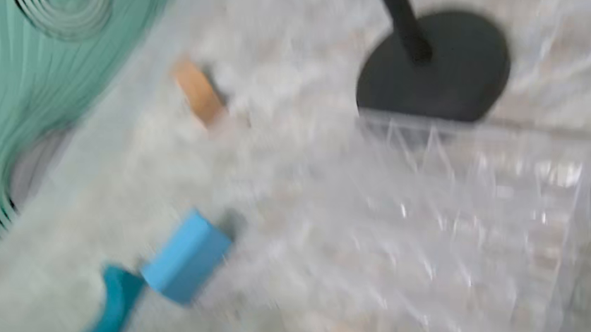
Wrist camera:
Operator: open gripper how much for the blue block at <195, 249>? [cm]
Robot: 3.5 centimeters
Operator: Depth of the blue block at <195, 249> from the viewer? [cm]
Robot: 32.1 centimeters
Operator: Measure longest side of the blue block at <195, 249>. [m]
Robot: 0.055 meters
